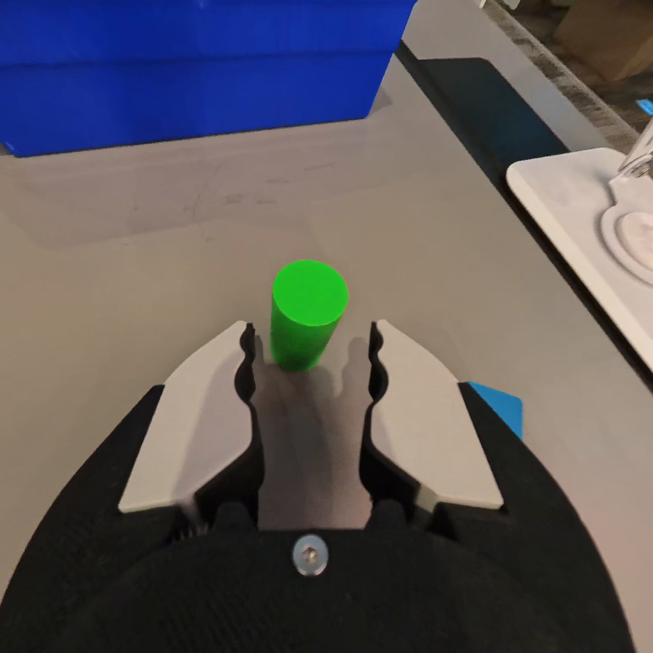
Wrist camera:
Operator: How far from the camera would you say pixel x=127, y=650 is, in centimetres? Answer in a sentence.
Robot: Along the camera's viewing axis, pixel x=127, y=650 is 3.7 centimetres out.
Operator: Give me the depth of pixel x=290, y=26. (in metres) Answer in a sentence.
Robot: The distance between the lens and pixel x=290, y=26 is 0.194 metres.
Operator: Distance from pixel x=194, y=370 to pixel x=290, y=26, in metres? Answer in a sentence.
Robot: Taking depth into account, pixel x=290, y=26 and pixel x=194, y=370 are 0.220 metres apart.
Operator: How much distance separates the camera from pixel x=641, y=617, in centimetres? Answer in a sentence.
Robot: The camera sees pixel x=641, y=617 at a depth of 15.0 centimetres.
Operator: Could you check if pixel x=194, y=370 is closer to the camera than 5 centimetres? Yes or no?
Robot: No.
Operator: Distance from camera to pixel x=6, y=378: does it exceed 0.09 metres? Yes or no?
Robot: Yes.
